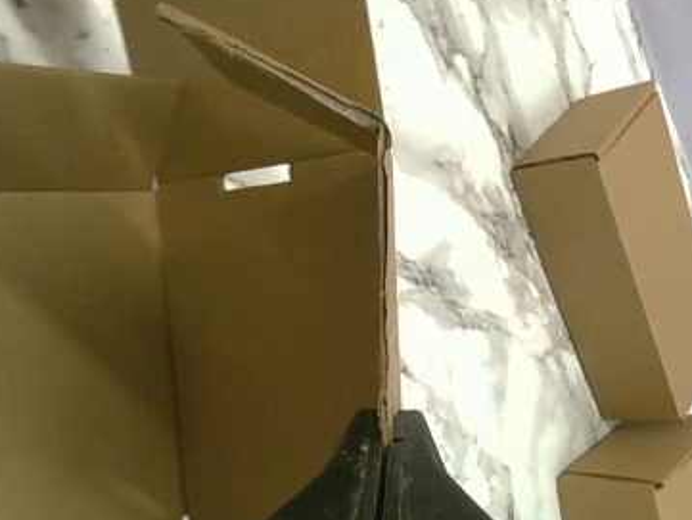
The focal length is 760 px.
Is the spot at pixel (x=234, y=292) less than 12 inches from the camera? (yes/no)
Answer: yes
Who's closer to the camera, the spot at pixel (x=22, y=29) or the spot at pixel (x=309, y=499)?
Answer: the spot at pixel (x=309, y=499)
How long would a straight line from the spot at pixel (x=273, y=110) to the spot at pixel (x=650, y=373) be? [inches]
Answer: 12.6 inches
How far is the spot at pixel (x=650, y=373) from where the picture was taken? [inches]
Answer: 16.6 inches
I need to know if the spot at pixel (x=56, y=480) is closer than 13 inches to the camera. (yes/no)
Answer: yes
